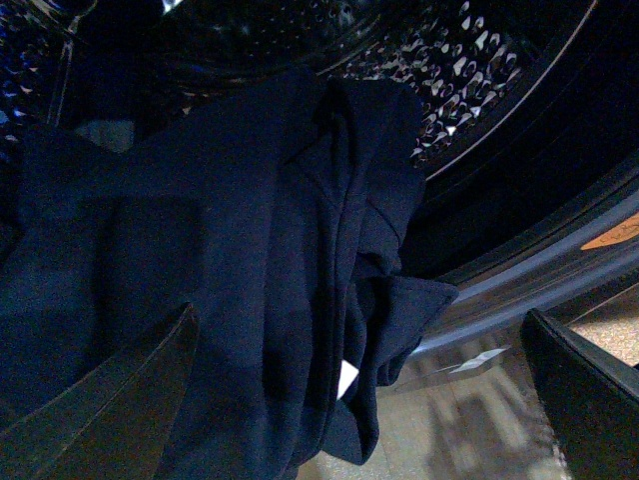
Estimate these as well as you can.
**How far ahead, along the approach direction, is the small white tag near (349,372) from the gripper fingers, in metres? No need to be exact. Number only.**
0.08

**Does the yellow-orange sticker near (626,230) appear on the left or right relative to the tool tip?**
right

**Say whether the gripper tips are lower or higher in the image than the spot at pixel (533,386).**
Higher

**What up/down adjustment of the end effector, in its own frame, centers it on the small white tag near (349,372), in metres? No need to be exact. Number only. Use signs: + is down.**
0.10

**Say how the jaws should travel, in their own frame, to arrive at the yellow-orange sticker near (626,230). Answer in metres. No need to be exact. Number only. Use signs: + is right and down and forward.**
0.17, 0.04, 0.13

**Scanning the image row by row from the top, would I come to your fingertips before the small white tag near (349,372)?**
Yes

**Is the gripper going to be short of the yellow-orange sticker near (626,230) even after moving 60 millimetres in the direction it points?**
Yes

